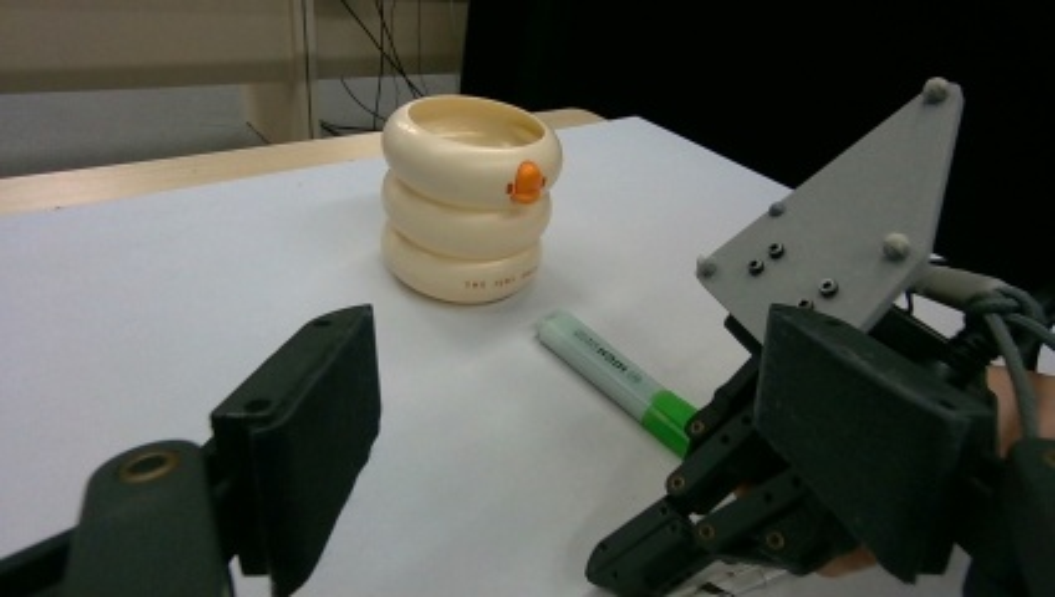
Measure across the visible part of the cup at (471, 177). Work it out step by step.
Actual span ≈ 12.9 cm
Edge pixels: (471, 98), (471, 302)
Span in the image = 302 - 98 = 204 px
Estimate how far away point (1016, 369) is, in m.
0.119
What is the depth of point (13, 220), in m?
0.322
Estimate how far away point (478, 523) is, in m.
0.219
